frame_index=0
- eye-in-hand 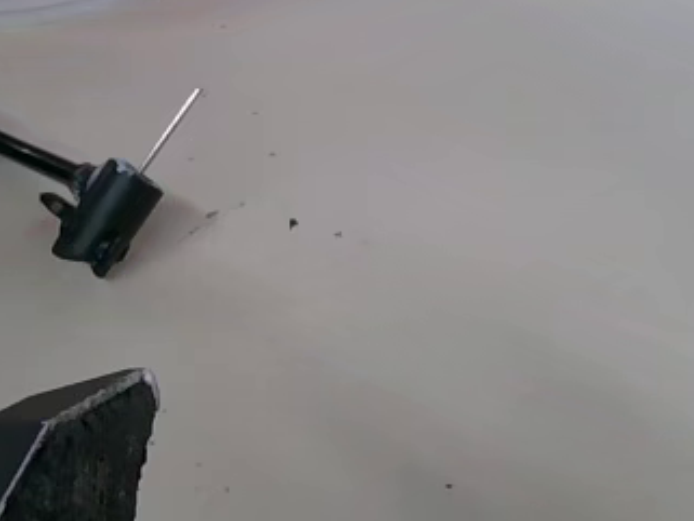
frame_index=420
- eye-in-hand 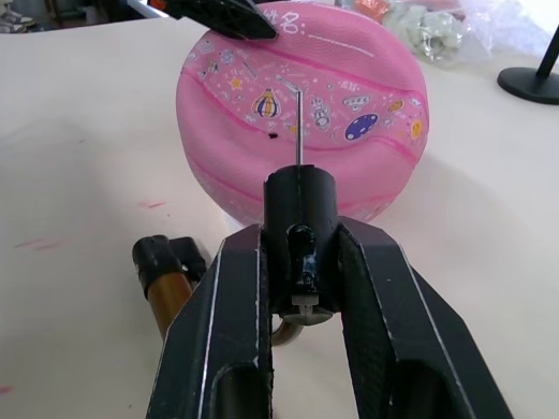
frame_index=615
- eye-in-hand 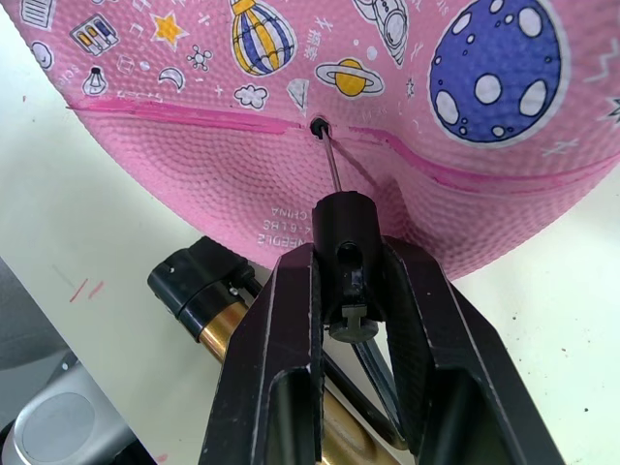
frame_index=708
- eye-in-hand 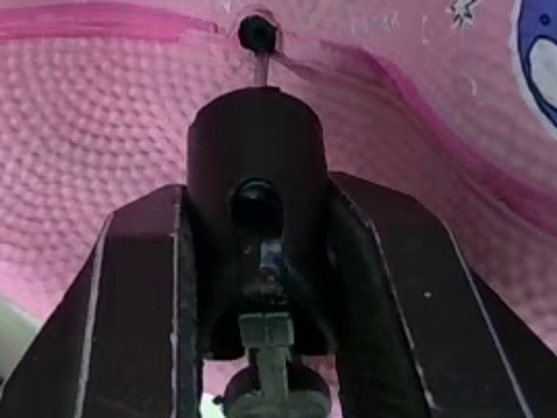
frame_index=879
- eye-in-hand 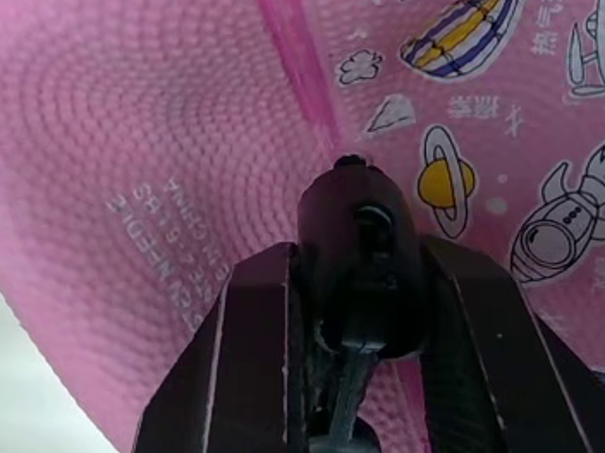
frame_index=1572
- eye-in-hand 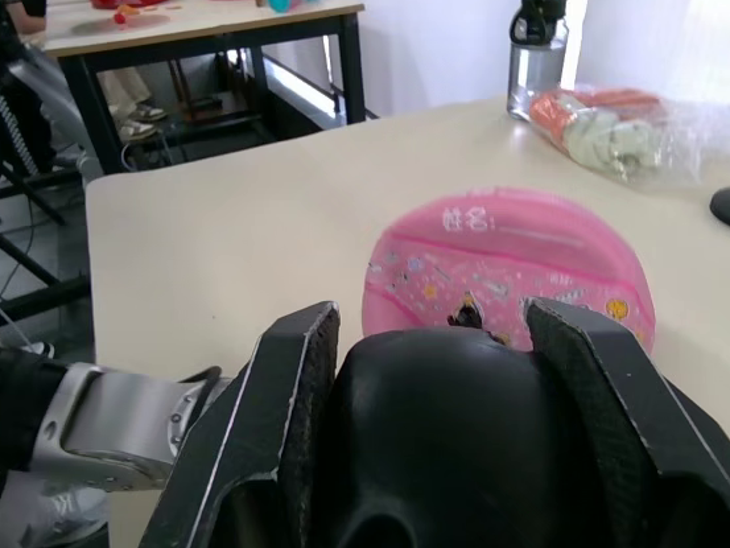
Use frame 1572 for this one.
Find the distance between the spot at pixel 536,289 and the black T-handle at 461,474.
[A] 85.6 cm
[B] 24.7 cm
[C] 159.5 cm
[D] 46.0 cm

[B] 24.7 cm

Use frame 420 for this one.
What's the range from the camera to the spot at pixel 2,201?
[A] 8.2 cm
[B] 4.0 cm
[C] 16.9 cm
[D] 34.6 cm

[D] 34.6 cm

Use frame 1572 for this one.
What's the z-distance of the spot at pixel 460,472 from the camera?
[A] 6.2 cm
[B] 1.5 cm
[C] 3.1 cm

[A] 6.2 cm

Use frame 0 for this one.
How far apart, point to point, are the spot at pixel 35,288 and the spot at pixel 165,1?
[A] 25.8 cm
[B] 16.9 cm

[B] 16.9 cm

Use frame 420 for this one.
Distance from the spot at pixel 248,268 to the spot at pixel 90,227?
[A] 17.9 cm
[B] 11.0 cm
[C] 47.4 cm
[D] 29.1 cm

[D] 29.1 cm

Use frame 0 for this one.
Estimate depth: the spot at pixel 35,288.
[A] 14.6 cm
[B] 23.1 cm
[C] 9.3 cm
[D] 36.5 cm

[B] 23.1 cm

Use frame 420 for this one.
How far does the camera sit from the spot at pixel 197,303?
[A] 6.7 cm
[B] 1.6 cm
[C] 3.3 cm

[A] 6.7 cm

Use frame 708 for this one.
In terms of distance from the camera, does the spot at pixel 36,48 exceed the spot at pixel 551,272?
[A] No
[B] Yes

[B] Yes

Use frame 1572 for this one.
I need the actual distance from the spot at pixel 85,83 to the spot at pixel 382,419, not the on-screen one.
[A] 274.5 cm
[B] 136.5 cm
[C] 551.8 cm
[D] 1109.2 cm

[B] 136.5 cm

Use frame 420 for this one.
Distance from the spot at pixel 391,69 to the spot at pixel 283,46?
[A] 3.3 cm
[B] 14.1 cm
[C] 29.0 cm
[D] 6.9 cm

[D] 6.9 cm

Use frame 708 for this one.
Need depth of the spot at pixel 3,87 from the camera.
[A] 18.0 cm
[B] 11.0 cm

[B] 11.0 cm

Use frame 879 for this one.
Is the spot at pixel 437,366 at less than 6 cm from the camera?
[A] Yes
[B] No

[B] No

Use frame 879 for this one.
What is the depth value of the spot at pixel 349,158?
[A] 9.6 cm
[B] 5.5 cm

[A] 9.6 cm

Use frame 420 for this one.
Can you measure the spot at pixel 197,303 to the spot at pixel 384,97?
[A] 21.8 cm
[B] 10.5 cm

[A] 21.8 cm

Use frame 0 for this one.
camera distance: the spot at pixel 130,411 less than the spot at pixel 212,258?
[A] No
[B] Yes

[B] Yes

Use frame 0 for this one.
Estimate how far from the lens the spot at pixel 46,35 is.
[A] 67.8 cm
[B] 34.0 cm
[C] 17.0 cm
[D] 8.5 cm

[B] 34.0 cm

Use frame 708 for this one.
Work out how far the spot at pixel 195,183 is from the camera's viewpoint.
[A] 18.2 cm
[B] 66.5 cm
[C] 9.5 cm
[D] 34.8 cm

[C] 9.5 cm

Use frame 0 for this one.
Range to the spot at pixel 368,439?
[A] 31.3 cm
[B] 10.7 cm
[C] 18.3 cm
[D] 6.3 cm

[C] 18.3 cm

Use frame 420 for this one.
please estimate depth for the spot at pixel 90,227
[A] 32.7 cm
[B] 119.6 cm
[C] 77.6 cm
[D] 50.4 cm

[A] 32.7 cm

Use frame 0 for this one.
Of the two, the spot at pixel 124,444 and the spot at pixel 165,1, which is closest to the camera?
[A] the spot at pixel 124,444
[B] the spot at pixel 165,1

[A] the spot at pixel 124,444

